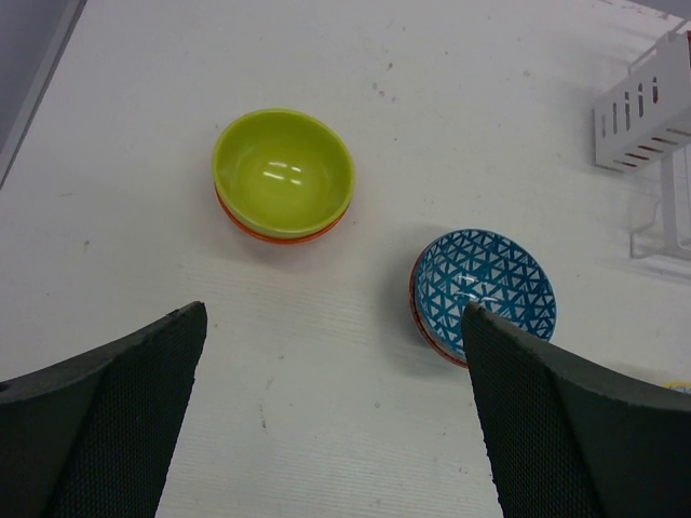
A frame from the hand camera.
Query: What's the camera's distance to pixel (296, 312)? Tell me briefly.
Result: 0.370 metres from the camera.
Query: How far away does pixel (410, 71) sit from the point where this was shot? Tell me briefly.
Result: Around 0.454 metres.
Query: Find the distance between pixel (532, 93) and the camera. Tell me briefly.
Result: It's about 0.475 metres away.
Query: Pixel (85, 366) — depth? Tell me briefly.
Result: Around 0.093 metres.
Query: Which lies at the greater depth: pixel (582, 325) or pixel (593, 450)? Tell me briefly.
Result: It would be pixel (582, 325).
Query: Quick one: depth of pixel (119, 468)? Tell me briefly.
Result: 0.099 metres, roughly.
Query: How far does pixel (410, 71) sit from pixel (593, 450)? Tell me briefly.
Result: That's roughly 0.456 metres.
